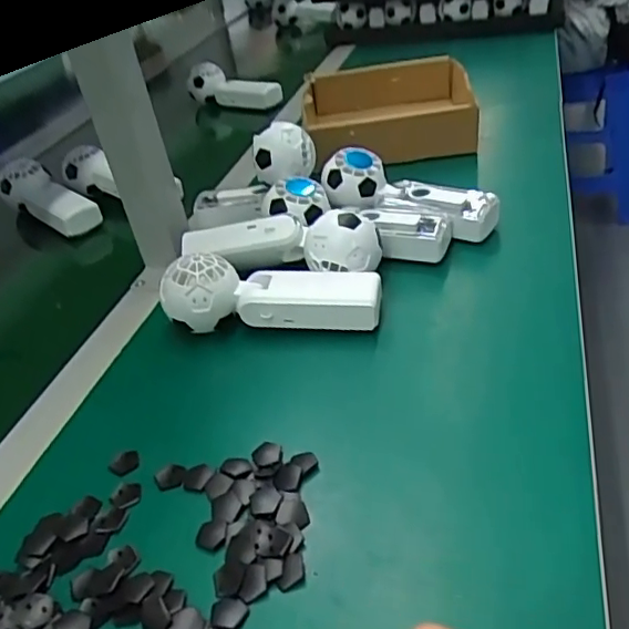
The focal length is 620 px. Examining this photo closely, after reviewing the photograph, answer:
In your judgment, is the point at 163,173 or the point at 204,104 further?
the point at 204,104

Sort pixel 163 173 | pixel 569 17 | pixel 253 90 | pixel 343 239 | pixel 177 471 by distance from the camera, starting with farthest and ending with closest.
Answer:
1. pixel 569 17
2. pixel 253 90
3. pixel 163 173
4. pixel 343 239
5. pixel 177 471

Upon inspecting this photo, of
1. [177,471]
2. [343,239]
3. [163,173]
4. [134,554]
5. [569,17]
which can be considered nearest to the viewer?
[134,554]

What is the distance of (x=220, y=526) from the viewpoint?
35.3cm

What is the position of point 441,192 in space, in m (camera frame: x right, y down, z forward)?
(0.114, -0.110, 0.557)

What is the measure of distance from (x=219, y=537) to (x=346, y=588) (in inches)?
3.01

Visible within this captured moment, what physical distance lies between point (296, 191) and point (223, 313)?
0.15m

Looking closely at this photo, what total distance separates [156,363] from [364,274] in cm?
17.5

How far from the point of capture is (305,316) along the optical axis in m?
0.47

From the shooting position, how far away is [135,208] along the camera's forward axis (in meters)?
0.57

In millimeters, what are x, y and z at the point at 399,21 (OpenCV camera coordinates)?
(163, -563, 1195)

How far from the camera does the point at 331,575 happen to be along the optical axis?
1.057 feet

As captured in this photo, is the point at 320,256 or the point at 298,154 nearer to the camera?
the point at 320,256

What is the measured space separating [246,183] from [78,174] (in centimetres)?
25.3

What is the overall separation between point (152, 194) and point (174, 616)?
37.2cm

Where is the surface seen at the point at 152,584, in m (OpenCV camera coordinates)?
(-0.086, 0.142, 0.328)

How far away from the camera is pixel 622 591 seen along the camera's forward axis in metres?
2.09

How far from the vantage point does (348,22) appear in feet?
3.96

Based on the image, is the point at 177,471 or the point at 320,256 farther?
the point at 320,256

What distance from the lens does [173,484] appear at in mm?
386

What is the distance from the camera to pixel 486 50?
126.3 centimetres

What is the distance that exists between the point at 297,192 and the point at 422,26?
0.80m

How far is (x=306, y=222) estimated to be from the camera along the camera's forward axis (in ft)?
1.81
